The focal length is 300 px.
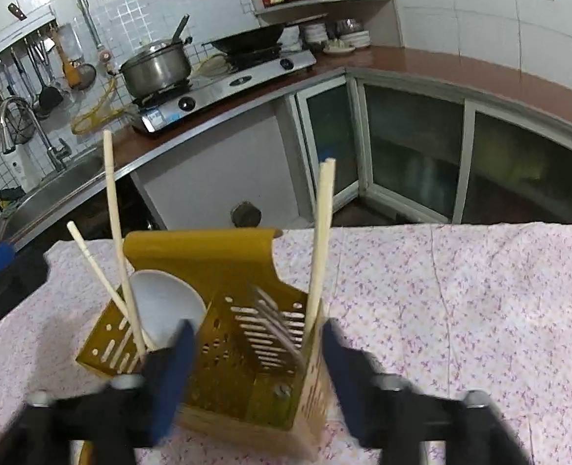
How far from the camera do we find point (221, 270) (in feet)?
0.552

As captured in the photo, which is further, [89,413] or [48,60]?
[48,60]

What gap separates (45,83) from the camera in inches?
32.00

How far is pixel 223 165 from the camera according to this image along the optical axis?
104.6 cm

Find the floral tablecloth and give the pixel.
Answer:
(476, 316)

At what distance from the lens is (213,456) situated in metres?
0.202

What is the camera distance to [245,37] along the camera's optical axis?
0.987 m

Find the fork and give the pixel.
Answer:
(276, 322)

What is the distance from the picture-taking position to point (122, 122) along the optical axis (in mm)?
1166

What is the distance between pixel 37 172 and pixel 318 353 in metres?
1.421

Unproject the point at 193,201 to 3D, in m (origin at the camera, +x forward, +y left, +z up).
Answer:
(1.023, 0.323, 0.110)

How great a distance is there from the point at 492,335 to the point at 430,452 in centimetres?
12.7

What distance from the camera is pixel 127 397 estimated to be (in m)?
0.065

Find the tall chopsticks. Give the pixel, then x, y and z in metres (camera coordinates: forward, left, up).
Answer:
(321, 236), at (0.143, -0.017, -0.002)

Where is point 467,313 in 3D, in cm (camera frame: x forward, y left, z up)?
(25.7, -18.5, -7.8)

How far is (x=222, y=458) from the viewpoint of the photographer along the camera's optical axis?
19.9 centimetres

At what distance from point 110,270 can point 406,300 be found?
0.425 meters

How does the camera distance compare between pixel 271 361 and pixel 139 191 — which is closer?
pixel 271 361

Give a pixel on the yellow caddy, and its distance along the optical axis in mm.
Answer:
(255,354), 234 mm

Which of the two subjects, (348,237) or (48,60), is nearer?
(348,237)

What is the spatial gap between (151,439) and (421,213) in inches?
53.44
